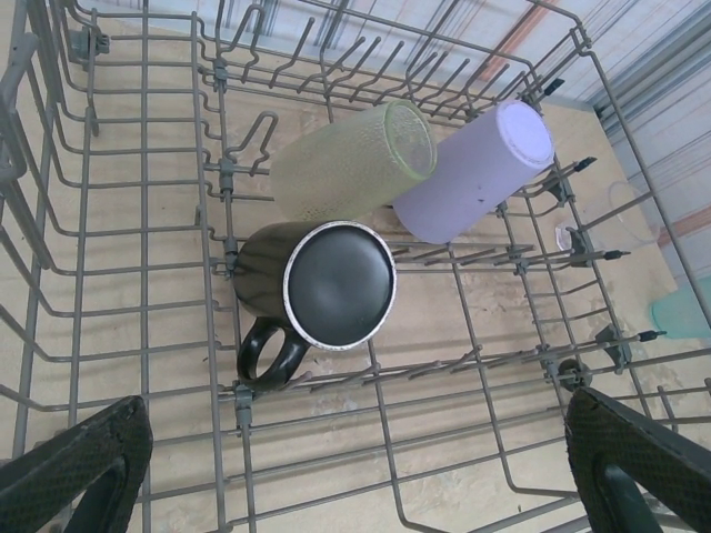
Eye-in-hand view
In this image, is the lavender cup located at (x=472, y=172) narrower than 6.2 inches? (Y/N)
Y

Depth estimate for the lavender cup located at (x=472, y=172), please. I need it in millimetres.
341 millimetres

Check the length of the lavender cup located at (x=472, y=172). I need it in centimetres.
14.3 centimetres

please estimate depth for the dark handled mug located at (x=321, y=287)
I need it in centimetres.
25.9 centimetres

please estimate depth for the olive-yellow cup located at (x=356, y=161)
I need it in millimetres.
295 millimetres

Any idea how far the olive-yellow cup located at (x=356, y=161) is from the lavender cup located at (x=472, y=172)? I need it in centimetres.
10.4 centimetres

